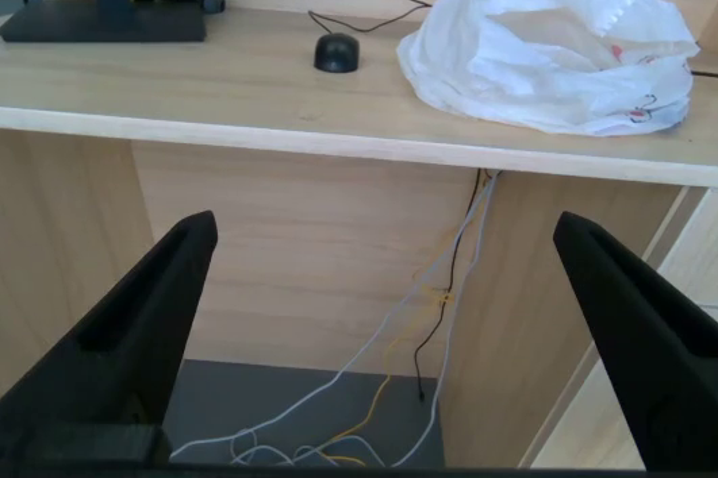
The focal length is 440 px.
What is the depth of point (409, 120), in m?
0.401
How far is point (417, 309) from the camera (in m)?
1.097
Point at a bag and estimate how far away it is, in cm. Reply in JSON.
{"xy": [487, 61], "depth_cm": 32.1}
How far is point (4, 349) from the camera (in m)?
0.656
